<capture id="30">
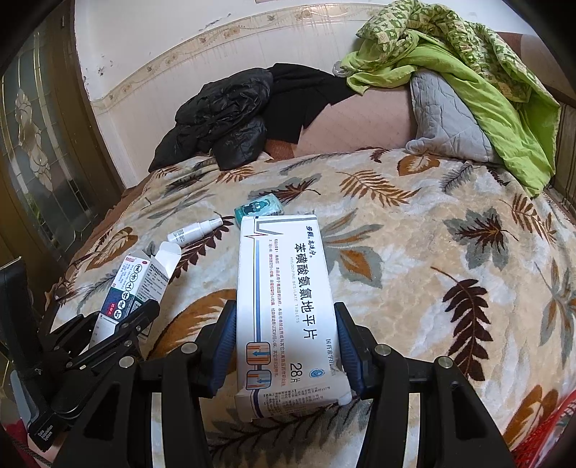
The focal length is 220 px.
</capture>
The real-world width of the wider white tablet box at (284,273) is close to five centimetres.
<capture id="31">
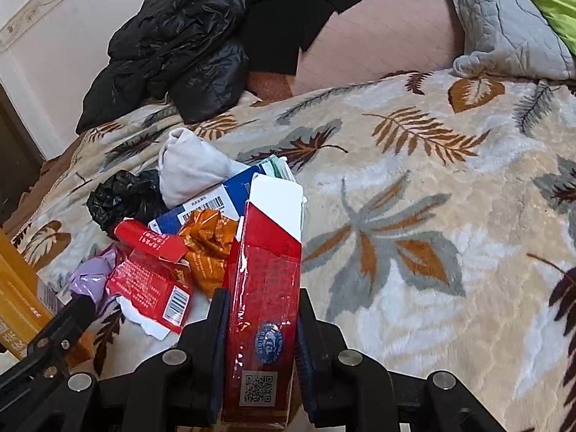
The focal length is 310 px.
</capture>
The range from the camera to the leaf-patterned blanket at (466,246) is twenty-one centimetres.
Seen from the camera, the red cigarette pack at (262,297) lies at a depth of ten centimetres.
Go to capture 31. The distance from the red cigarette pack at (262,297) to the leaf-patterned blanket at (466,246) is twenty centimetres.
